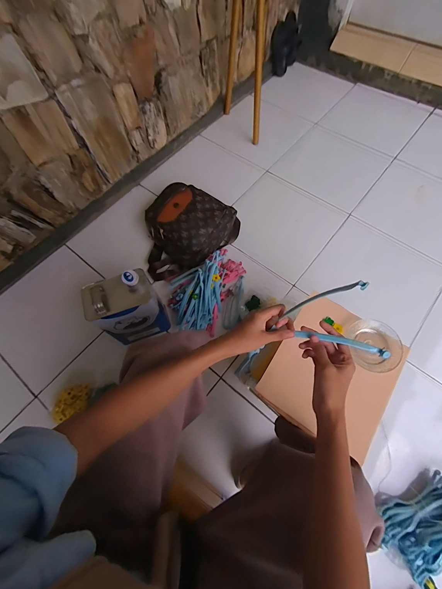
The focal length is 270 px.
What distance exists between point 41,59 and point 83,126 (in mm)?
183

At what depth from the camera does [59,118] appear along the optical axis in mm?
794

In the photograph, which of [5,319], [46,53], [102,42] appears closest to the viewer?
[46,53]

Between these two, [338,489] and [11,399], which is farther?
[11,399]

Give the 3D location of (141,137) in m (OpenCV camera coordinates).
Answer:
(-0.309, -0.608, 1.028)

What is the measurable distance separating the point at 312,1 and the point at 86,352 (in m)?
1.780

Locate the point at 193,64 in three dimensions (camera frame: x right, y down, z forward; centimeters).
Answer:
(-10.7, -88.7, 102.4)

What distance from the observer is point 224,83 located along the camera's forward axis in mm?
1187

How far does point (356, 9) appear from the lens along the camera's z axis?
1.183m

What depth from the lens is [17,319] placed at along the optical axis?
38.60 inches

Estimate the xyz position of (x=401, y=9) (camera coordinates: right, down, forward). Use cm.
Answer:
(76.2, -120.7, 112.2)

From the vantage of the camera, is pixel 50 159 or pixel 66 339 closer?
pixel 50 159

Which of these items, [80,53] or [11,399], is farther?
[11,399]

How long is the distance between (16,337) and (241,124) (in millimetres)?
1411

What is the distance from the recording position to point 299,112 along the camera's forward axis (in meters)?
1.429

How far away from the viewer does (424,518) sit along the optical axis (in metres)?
0.589

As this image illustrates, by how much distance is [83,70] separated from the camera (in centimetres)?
76.9

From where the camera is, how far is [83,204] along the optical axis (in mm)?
997

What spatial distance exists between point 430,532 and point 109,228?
1295 mm

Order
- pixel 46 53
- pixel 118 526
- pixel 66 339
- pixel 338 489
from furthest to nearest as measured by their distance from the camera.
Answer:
pixel 66 339 > pixel 46 53 > pixel 118 526 > pixel 338 489

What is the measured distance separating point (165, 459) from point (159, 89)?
3.822 feet

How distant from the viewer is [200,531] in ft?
1.365

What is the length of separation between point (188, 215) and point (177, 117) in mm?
528
